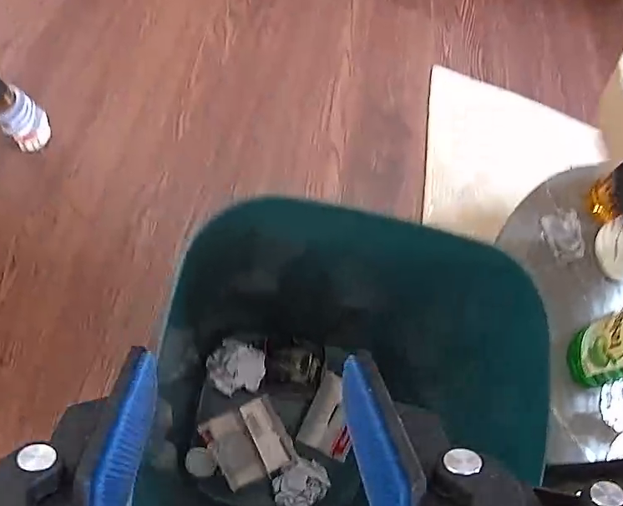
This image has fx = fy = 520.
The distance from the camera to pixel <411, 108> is 686 mm.
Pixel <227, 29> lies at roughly 680 mm from the camera.
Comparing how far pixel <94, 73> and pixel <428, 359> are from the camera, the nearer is pixel <428, 359>.
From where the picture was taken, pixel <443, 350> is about 404 mm away.
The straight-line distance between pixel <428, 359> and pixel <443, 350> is 31 mm.
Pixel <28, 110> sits 517 mm from the camera.
